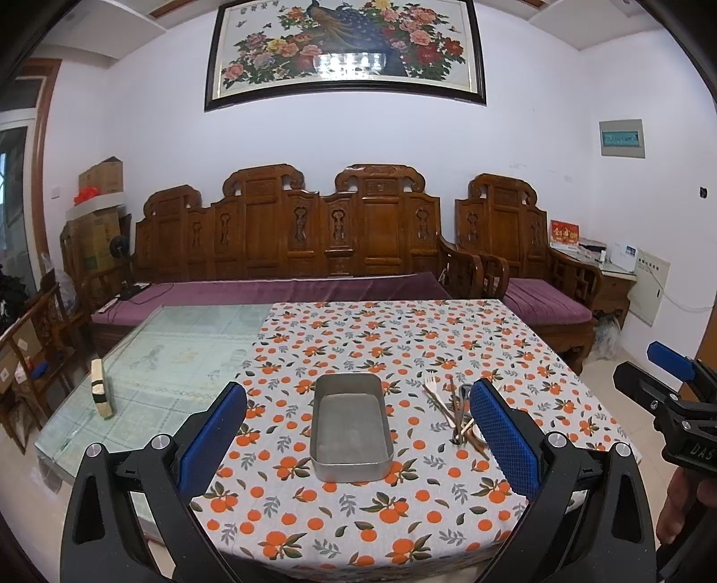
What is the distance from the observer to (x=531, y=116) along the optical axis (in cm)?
128.5

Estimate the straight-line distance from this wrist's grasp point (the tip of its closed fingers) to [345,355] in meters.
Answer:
0.55

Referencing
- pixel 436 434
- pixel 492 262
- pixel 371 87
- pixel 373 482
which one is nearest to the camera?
pixel 373 482

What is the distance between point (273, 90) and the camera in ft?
4.13

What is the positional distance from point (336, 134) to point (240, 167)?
2.047ft

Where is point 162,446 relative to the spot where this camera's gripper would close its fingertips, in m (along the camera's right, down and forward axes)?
(-0.060, 0.009, -0.070)

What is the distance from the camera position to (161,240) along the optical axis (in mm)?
1520

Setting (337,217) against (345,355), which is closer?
(345,355)

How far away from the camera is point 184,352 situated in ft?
2.19

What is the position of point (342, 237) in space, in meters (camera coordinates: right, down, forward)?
(-0.088, -0.390, 1.549)

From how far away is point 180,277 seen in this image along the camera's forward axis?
1566 mm

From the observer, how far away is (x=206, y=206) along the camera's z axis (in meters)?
1.53

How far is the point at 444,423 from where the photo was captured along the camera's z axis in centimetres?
46.3

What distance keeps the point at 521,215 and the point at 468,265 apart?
82.6 centimetres

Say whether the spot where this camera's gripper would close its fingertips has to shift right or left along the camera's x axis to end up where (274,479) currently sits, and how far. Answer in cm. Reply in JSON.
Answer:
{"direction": "left", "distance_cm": 13.0}

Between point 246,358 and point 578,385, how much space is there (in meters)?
0.84

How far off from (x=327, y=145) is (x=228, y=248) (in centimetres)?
86.7

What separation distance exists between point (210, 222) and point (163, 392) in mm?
1328

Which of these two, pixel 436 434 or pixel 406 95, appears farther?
pixel 406 95

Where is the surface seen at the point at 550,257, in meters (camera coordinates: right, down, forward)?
(1.287, -0.320, 1.498)

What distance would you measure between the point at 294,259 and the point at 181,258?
2.647 feet

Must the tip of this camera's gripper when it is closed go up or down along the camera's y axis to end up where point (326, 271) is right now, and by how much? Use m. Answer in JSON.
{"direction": "up", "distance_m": 0.225}

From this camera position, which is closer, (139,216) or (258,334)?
(258,334)

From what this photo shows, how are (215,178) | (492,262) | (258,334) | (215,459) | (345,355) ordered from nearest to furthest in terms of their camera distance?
(215,459), (345,355), (258,334), (492,262), (215,178)

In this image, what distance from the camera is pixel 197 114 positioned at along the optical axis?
1.28m

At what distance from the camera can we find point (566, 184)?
143.0 centimetres

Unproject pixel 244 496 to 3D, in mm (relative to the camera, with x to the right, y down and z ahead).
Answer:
(-172, 288, 315)
